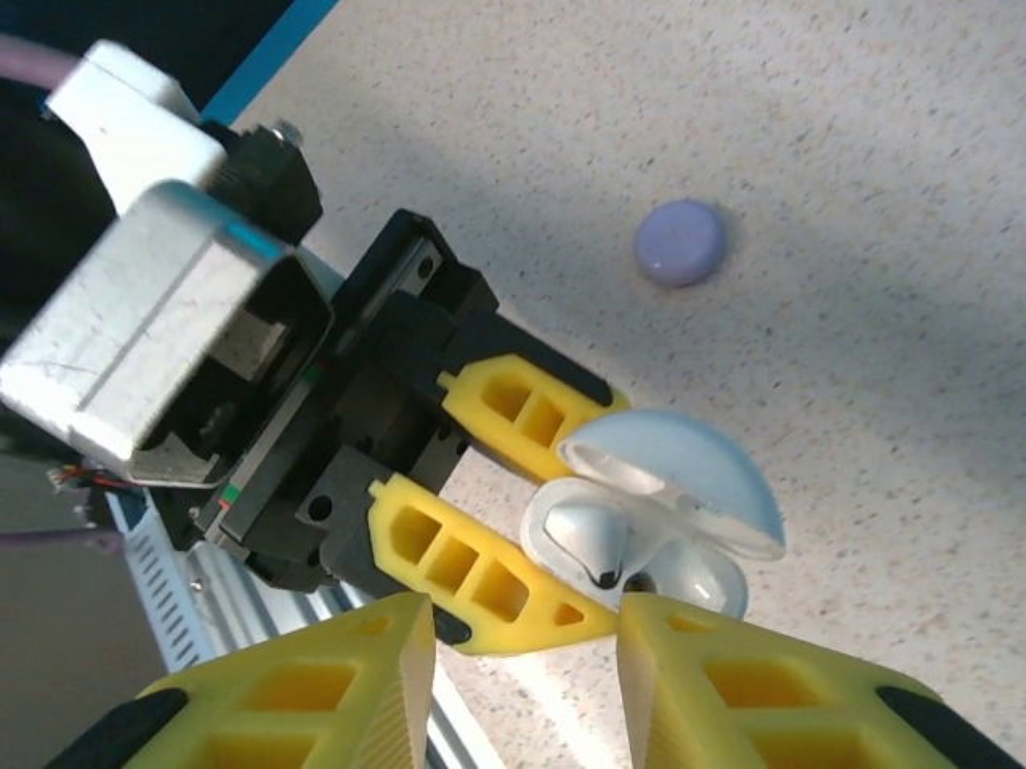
Which way, closer to the camera or farther from it, must the lid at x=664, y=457 be carried to arrive at the pale purple round disc? Format: JSON

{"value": "farther"}

To get the pale purple round disc onto the lid, is the required image direction down or up? Format: JSON

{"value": "down"}

Would the pale purple round disc need to be nudged right or left to be horizontally centred in the image? Format: JSON

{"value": "left"}

Quick check: is the pale purple round disc less than 22mm wide? Format: JSON

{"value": false}

Is the lid less than 10mm wide? Format: JSON

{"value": false}

